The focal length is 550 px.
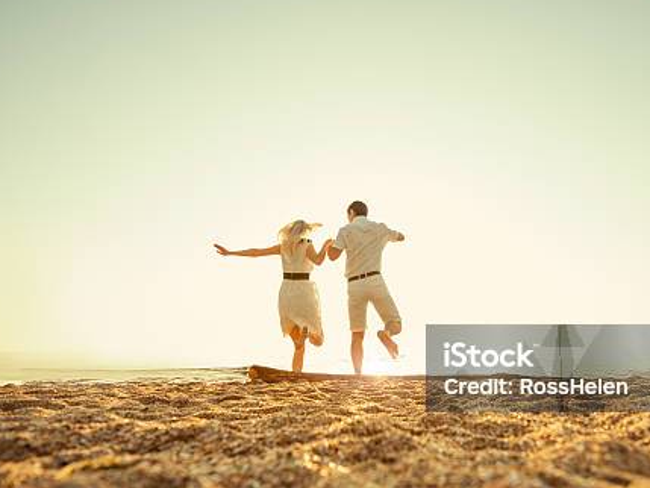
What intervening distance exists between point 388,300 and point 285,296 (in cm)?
151

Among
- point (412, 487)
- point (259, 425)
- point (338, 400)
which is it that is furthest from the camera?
point (338, 400)

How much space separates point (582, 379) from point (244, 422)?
406cm

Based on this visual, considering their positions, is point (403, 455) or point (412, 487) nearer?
point (412, 487)

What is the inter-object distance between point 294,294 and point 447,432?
4887 millimetres

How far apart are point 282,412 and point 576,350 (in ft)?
13.2

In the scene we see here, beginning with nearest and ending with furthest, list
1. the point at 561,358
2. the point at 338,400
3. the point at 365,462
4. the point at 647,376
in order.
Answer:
1. the point at 365,462
2. the point at 338,400
3. the point at 561,358
4. the point at 647,376

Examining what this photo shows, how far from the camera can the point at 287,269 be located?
787cm

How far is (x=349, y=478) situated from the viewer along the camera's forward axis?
6.97 ft

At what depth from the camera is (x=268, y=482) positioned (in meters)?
2.16

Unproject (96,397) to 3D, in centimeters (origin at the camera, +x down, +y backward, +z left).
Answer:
(146, -521, 215)

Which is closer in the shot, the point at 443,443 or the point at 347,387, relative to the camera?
the point at 443,443

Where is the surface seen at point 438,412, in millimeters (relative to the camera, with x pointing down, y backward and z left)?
(1210, -3866, -812)

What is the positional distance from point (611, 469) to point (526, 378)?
457 centimetres

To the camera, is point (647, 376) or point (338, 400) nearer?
point (338, 400)

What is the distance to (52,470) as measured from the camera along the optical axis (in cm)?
231

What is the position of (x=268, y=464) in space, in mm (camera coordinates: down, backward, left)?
(958, -2363, 242)

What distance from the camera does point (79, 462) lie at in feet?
7.80

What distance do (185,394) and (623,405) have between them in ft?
12.9

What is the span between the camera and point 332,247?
7.35 m

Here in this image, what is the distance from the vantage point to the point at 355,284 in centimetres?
729

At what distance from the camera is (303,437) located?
2.91m

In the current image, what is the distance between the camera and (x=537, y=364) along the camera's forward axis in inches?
249
